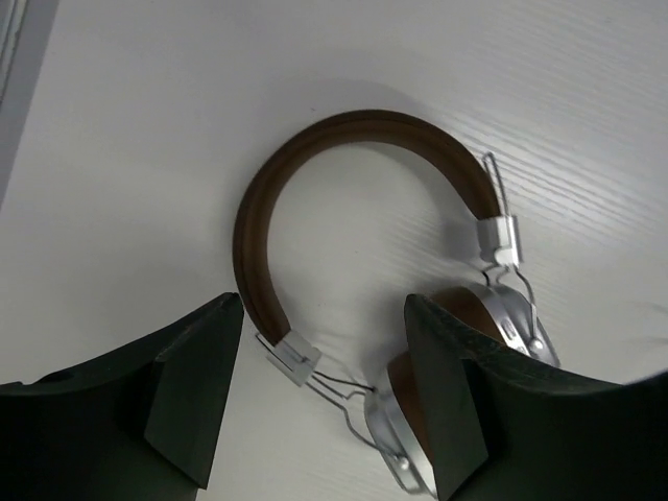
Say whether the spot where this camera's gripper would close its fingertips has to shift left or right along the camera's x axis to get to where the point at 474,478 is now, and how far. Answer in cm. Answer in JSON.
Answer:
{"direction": "right", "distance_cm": 3.2}

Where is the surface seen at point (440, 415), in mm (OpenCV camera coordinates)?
(26, 40, 101)

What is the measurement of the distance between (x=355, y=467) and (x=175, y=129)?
0.793 ft

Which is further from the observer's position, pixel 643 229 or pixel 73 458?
pixel 643 229

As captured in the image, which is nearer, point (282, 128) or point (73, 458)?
point (73, 458)

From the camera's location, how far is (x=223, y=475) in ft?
0.890

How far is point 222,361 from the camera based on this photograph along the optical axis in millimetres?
127

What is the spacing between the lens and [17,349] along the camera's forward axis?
259 mm

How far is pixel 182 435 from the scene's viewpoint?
0.316ft

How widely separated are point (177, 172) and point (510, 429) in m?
0.232

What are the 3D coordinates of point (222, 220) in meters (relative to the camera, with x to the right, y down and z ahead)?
(-0.069, -0.021, 0.246)

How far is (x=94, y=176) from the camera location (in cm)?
24.3

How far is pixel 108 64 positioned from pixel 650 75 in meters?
0.313

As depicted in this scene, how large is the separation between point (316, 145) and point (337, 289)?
87 millimetres

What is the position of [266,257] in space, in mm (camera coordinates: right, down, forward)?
(-41, 1, 238)

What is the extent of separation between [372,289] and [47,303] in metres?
0.204

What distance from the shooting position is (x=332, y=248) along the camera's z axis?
0.249m

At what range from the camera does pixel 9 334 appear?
257mm

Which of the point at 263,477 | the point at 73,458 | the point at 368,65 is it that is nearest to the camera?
the point at 73,458

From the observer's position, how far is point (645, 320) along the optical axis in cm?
25.5

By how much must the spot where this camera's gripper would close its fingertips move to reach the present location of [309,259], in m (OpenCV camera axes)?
(-0.011, -0.014, 0.100)

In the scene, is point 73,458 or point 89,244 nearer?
point 73,458

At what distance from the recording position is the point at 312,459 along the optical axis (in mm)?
270

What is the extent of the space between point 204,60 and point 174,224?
97 millimetres

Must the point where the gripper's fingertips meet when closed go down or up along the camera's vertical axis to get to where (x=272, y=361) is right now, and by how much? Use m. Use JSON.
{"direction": "down", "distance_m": 0.043}

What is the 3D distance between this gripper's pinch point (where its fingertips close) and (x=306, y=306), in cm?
10.7

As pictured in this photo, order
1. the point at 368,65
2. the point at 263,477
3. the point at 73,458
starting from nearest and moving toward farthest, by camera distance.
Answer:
1. the point at 73,458
2. the point at 368,65
3. the point at 263,477
